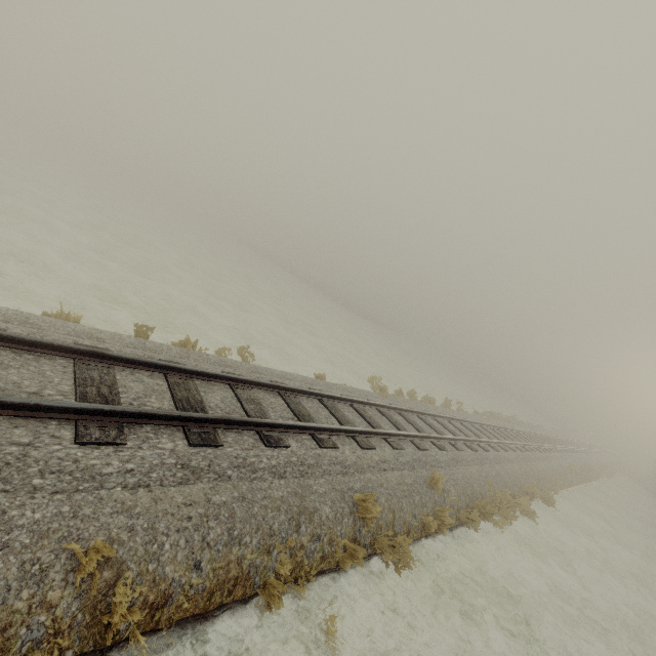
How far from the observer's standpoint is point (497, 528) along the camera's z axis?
9.52 m

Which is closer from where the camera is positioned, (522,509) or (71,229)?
(522,509)

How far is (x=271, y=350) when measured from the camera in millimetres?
14969

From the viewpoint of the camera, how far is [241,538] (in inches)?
167

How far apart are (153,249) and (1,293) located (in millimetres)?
14126

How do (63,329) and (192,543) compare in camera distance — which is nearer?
(192,543)

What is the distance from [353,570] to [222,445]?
305 centimetres

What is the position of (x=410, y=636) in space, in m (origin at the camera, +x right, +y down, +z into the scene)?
(1.36, 5.07, 5.39)

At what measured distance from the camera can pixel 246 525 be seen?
4.38 metres

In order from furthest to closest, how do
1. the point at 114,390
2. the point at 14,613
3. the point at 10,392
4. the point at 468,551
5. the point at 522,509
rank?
1. the point at 522,509
2. the point at 468,551
3. the point at 114,390
4. the point at 10,392
5. the point at 14,613

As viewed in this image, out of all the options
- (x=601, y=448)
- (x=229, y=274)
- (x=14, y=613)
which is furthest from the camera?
(x=601, y=448)

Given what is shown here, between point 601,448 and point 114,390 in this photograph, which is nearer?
point 114,390

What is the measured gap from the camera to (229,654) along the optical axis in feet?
12.7

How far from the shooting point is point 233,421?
5723 millimetres

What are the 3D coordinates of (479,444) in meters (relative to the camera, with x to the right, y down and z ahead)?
(6.44, 4.95, 13.96)

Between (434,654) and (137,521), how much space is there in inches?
205

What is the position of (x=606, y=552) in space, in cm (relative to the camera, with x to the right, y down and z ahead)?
(1116, 902, 1316)

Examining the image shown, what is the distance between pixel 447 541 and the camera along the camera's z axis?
787 centimetres

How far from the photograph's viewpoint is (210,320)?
14664 millimetres

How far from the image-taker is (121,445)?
4250mm

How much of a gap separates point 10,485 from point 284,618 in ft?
12.2
